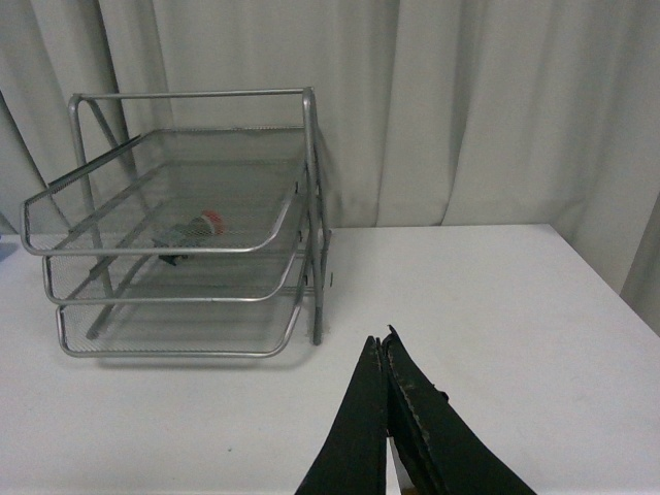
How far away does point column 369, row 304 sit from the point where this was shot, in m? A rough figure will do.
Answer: 0.53 m.
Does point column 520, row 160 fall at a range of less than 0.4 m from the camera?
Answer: Nope.
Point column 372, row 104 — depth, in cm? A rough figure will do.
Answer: 59 cm.
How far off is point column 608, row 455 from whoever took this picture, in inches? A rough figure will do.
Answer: 14 in.
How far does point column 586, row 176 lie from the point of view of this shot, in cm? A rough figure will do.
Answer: 63 cm.
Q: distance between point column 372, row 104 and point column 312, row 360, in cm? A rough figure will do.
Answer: 37 cm.
